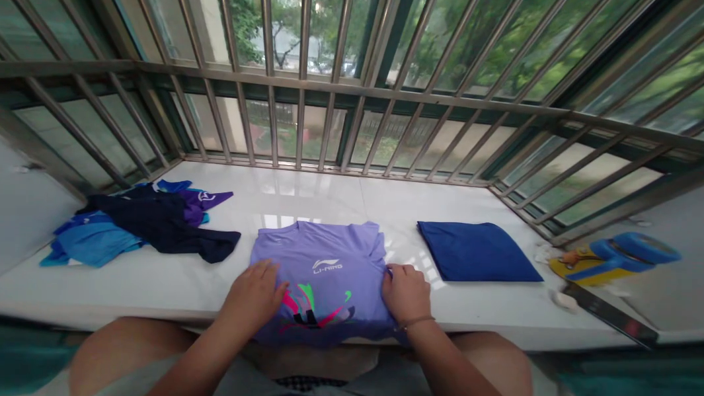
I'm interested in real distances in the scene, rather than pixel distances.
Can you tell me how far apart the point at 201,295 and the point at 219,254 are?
0.367ft

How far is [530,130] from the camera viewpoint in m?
0.863

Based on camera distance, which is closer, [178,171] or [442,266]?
[442,266]

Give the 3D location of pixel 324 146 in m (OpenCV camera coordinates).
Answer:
(-0.116, -0.278, 0.827)

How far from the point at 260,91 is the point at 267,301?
0.801 metres

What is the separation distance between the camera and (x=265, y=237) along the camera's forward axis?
0.555 metres

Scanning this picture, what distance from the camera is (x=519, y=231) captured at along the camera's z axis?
2.874 ft

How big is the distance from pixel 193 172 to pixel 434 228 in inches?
41.31

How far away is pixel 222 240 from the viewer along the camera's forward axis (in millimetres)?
500

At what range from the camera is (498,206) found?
999 millimetres

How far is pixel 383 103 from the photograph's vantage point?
699 mm

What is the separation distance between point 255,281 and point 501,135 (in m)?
1.038

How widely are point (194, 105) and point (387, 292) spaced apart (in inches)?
95.99

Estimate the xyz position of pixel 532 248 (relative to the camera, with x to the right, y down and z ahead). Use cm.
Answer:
(58.2, 21.8, 76.1)

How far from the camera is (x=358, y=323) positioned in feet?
1.487

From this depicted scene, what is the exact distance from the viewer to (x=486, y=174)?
1079 millimetres

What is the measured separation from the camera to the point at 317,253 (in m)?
0.552

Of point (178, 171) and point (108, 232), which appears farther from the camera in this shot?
point (178, 171)

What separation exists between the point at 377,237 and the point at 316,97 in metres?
0.636

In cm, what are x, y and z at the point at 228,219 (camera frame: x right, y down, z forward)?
(-80.3, 18.7, 124.7)
